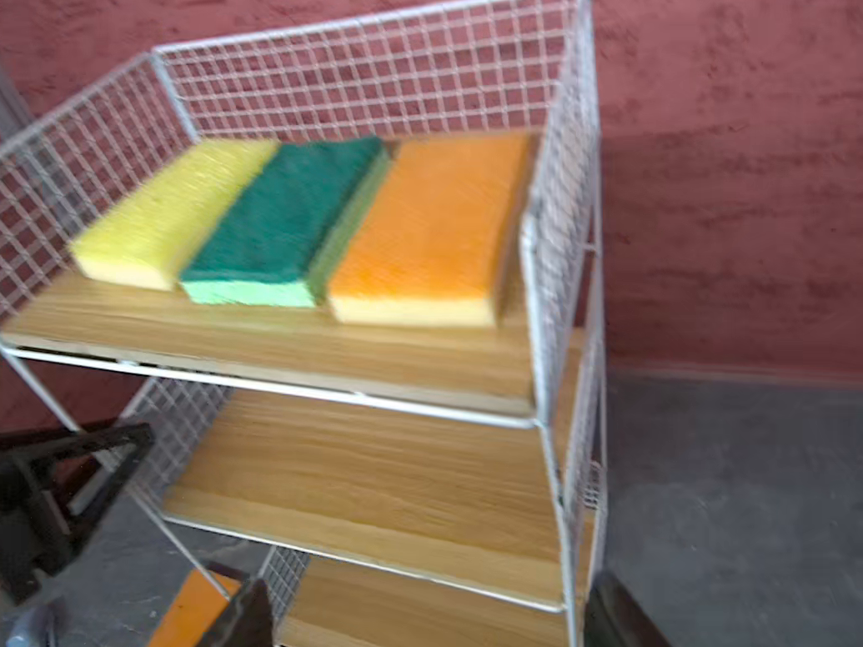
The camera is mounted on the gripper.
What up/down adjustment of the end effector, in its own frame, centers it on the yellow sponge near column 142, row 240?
2.3 cm down

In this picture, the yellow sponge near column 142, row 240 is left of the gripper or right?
left

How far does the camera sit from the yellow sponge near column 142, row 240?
29.5 cm

